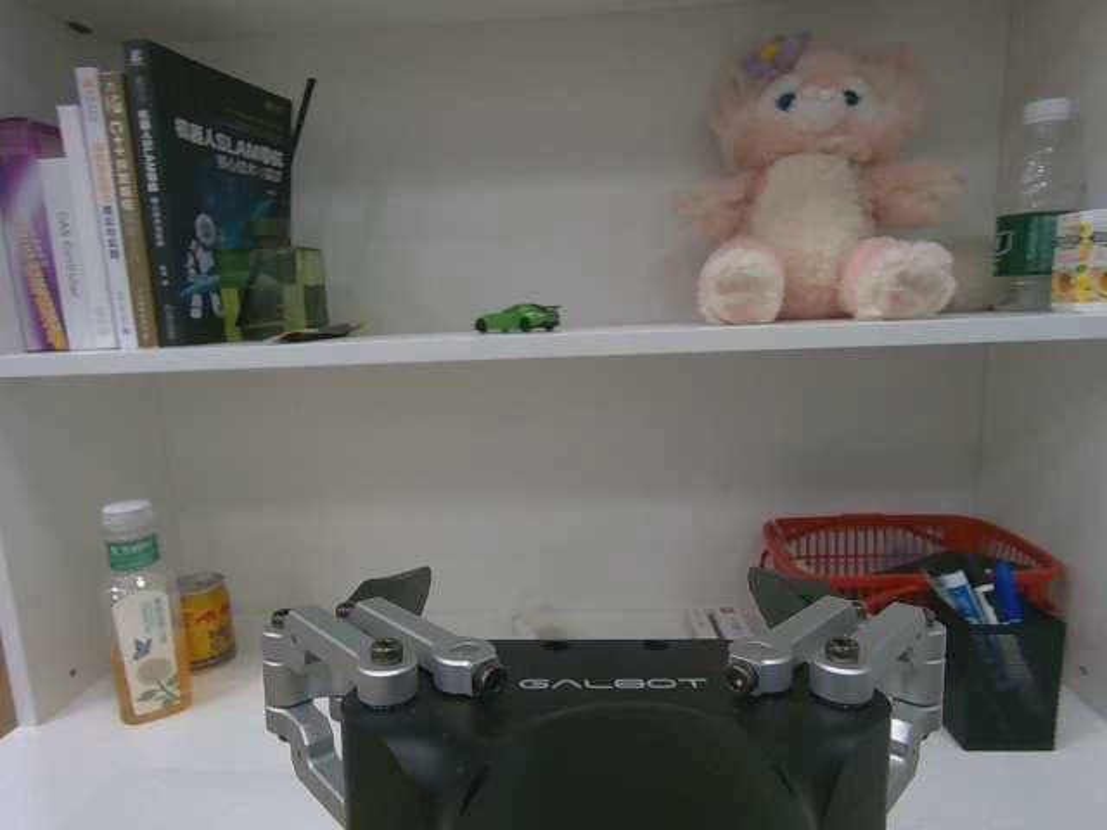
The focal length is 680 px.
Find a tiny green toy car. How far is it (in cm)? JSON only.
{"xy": [516, 315], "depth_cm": 59.4}
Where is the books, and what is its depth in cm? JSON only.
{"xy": [130, 197], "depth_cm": 59.1}
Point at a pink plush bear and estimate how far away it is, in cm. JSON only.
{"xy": [812, 192], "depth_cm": 61.0}
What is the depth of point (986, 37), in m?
0.689
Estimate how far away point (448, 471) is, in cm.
80.9
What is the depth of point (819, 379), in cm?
76.1
